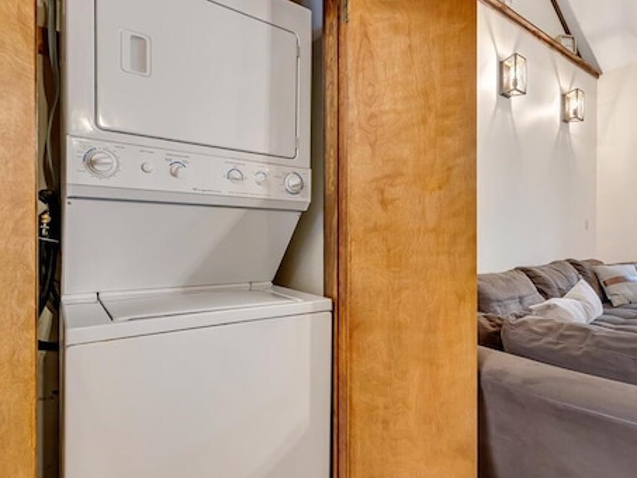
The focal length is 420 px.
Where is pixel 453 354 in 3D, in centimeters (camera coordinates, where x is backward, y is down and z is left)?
(-114, 32, -38)

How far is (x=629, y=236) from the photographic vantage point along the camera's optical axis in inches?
175

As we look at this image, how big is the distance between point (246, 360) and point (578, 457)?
900mm

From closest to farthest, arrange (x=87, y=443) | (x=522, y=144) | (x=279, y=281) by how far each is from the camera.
(x=87, y=443), (x=279, y=281), (x=522, y=144)

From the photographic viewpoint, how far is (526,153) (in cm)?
358

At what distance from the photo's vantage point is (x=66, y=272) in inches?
38.1

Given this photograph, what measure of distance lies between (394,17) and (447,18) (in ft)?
0.57

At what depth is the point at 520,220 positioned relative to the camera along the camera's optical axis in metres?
3.52

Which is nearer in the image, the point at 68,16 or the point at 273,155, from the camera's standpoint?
the point at 68,16

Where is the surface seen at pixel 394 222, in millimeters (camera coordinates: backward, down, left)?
(-1052, -41, -195)

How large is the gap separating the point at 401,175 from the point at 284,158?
30 centimetres

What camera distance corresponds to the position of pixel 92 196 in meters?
0.90

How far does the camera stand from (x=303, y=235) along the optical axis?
1246 mm

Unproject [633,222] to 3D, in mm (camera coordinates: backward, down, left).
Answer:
(-4411, -180, -3508)

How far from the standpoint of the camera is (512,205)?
11.3 ft

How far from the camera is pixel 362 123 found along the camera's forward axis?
3.32 ft

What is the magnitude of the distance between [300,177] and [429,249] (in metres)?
0.39

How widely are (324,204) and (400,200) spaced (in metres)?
0.20

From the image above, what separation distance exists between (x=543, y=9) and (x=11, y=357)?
483 cm

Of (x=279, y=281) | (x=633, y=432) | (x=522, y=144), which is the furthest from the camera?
(x=522, y=144)

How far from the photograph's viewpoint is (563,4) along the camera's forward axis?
405 cm

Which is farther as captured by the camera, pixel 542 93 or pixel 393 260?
pixel 542 93
